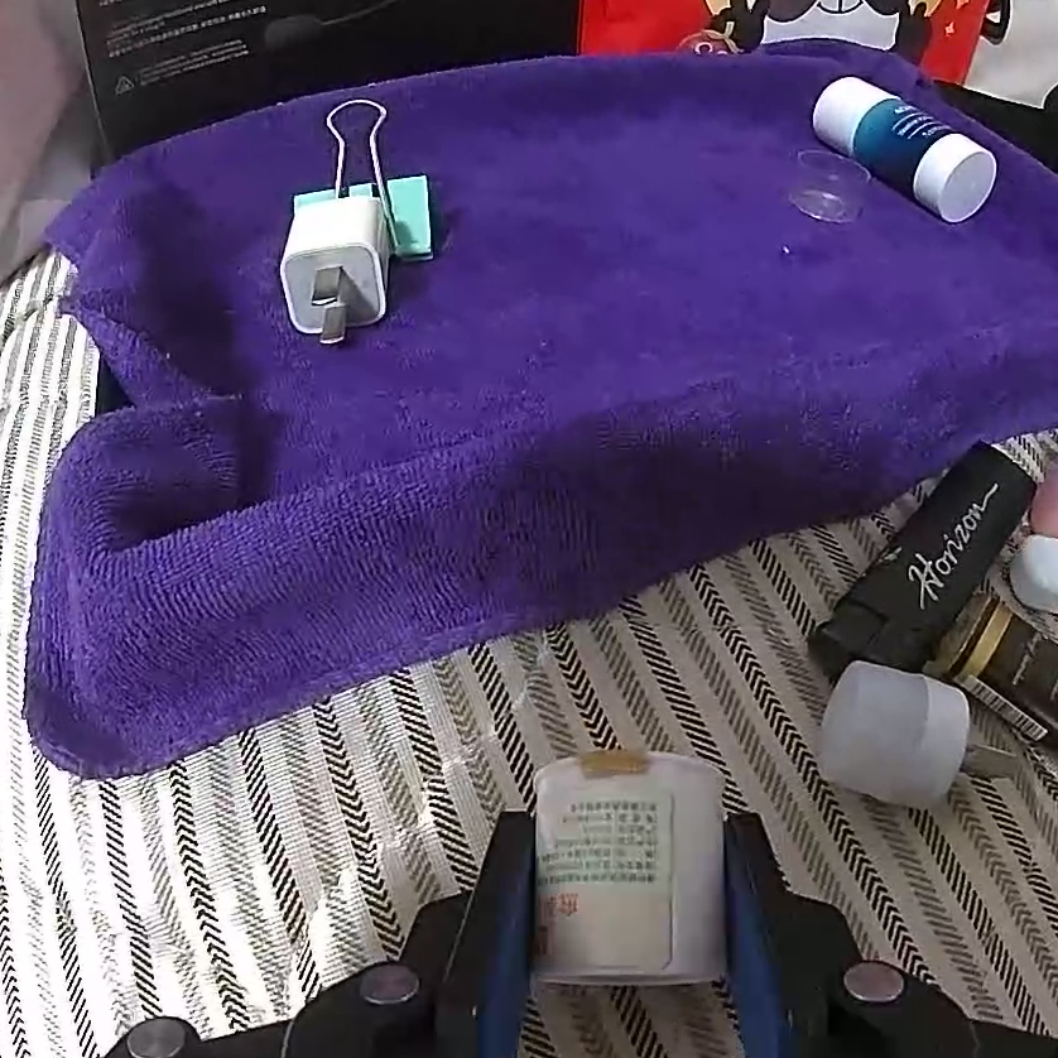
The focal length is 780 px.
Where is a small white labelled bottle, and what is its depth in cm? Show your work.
Position in the image: (624, 875)
Endpoints: (537, 868), (724, 866)
Size in pixels = √((724 − 537)² + (868 − 866)²) = 187 px
Actual size ≈ 2.5 cm
Distance from the camera = focal length × actual size / size in pixels = 780 × 2.5 / 187 = 10.4 cm
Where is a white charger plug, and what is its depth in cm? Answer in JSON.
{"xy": [333, 278], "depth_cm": 16.9}
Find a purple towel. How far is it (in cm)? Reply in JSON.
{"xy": [615, 370], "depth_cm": 18.2}
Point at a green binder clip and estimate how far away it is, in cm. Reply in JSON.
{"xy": [400, 206], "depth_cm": 19.6}
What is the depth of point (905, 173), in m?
0.247
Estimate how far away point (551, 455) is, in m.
0.123
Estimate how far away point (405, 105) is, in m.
0.222
